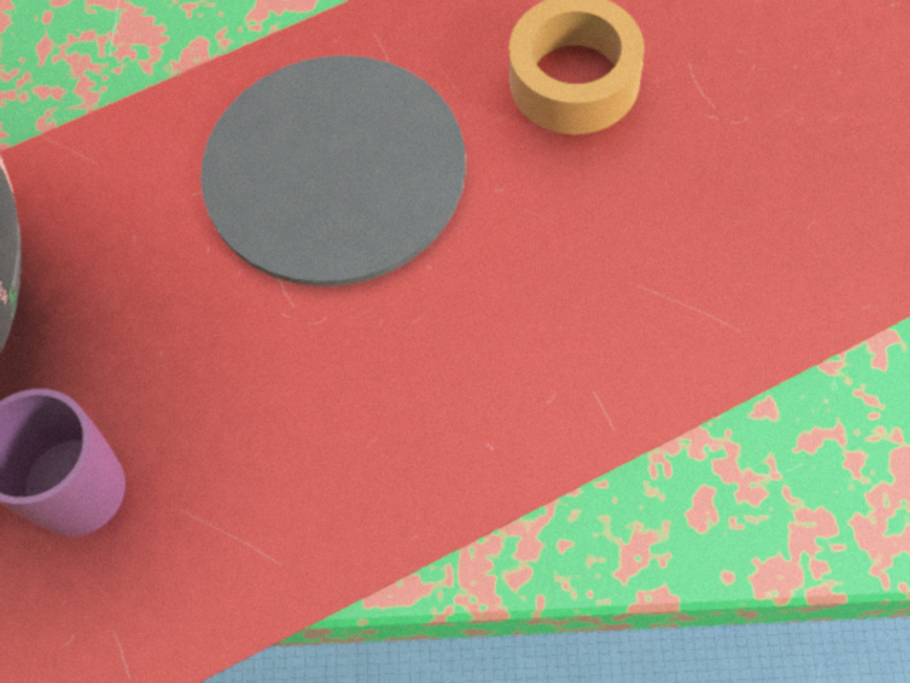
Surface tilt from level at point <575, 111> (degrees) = 90
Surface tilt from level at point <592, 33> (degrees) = 90
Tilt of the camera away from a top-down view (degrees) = 25
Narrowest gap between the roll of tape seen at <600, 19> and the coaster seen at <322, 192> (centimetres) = 2
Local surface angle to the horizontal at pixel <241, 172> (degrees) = 0
